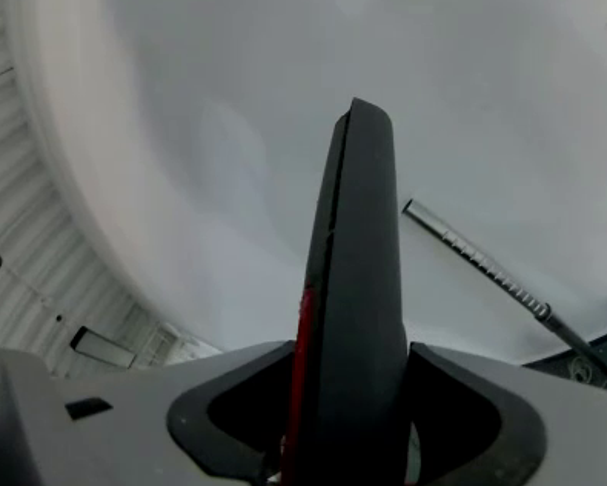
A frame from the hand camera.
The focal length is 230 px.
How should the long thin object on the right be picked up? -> Grip it firmly across its narrow shaft
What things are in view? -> Dark gripper part, notched metal tube, white surface, corrugated wall
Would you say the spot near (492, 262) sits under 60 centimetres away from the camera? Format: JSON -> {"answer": true}
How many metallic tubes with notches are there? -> There is one notched metallic tube.
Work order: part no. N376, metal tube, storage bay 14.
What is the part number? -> The part number is N376.
